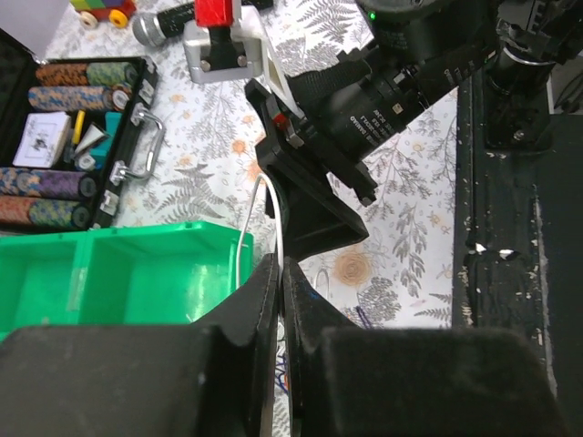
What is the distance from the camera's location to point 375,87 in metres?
0.211

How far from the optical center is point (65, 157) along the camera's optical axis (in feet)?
1.721

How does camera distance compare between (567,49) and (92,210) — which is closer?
(567,49)

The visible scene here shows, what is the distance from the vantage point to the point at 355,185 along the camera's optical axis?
24.1 centimetres

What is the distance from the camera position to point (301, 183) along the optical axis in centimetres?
21.0

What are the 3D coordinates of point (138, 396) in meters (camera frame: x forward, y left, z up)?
(0.030, 0.012, -0.015)

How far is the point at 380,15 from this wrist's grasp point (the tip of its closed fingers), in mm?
118

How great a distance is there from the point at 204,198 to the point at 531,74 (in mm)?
416

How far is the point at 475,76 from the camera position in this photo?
0.458 m

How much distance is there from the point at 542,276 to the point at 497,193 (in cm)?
10.1

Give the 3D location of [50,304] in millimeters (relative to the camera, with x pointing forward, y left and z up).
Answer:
(468, 310, -110)

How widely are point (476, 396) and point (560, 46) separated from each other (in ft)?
1.430

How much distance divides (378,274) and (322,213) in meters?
0.190

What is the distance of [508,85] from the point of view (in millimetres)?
421

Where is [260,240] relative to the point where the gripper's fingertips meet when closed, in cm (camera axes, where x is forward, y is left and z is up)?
(29.4, 2.7, -0.6)

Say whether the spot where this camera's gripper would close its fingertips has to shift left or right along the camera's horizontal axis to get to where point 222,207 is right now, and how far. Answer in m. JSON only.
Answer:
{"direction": "left", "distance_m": 0.079}

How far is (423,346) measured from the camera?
33 mm

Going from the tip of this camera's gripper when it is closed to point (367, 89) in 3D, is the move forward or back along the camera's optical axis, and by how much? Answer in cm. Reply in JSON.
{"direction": "forward", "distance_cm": 6.3}

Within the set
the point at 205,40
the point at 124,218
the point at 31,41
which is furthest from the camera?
the point at 31,41

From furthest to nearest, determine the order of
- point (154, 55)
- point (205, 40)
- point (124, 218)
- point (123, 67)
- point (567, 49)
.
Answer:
1. point (154, 55)
2. point (123, 67)
3. point (124, 218)
4. point (567, 49)
5. point (205, 40)

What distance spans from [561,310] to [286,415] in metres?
0.402

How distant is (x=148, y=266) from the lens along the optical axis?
1.499 ft

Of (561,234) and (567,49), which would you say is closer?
(567,49)

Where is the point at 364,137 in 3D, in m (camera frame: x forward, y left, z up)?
(0.225, -0.051, 0.053)

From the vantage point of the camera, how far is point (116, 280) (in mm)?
429

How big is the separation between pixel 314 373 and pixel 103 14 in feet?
2.548

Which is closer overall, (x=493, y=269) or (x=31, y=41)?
(x=493, y=269)
